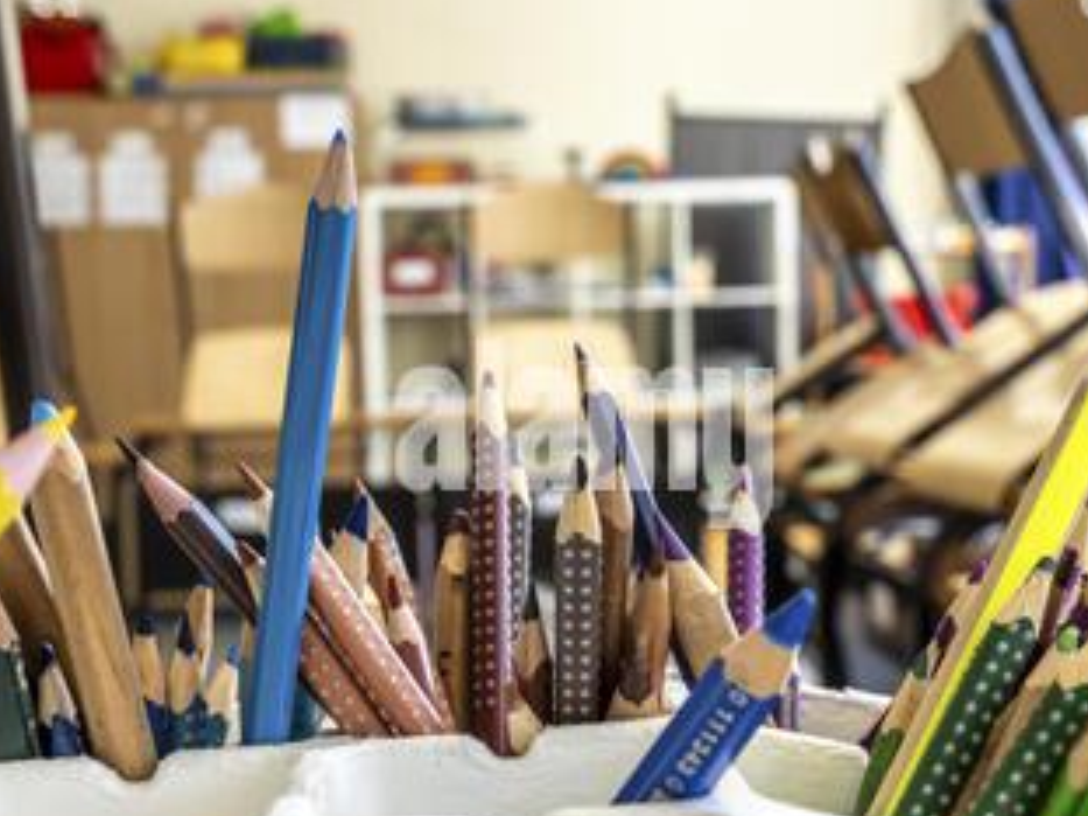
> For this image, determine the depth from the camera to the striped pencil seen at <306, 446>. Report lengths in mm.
597 millimeters
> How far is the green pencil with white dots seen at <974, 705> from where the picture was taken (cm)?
59 centimeters
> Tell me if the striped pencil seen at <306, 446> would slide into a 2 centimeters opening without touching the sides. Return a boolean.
True
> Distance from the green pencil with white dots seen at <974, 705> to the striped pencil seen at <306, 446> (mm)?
146 millimeters
